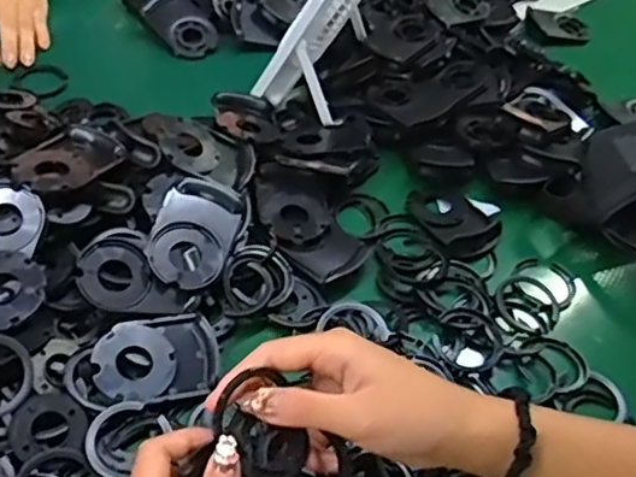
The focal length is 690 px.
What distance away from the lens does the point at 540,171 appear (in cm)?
62.1

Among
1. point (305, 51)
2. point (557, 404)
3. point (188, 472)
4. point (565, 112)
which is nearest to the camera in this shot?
point (188, 472)

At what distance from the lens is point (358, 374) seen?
1.209 ft

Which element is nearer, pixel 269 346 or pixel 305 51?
pixel 269 346

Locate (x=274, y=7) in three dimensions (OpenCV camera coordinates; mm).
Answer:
(-47, -248, 741)

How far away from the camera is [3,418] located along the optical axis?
41.1cm

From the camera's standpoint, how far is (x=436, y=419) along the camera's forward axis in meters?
0.37

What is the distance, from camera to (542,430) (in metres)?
0.38

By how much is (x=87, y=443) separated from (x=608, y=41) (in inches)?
29.41

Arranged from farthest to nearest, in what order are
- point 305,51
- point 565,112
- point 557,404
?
point 565,112 → point 305,51 → point 557,404

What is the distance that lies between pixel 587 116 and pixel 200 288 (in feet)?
1.48

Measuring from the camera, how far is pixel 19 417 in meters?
0.41

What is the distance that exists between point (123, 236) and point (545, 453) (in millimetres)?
308

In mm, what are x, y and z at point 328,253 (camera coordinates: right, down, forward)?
(8, 12, 540)

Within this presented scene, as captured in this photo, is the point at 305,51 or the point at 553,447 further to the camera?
the point at 305,51

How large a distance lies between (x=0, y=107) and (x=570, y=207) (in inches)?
19.69

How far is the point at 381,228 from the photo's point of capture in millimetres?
580

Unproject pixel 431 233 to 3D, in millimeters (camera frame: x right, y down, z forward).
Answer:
(94, -5, 574)

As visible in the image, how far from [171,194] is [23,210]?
10.2 cm

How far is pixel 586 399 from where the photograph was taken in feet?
1.59

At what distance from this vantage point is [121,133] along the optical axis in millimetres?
537

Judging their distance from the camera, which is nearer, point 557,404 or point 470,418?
point 470,418

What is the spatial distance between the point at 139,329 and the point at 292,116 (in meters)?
0.28
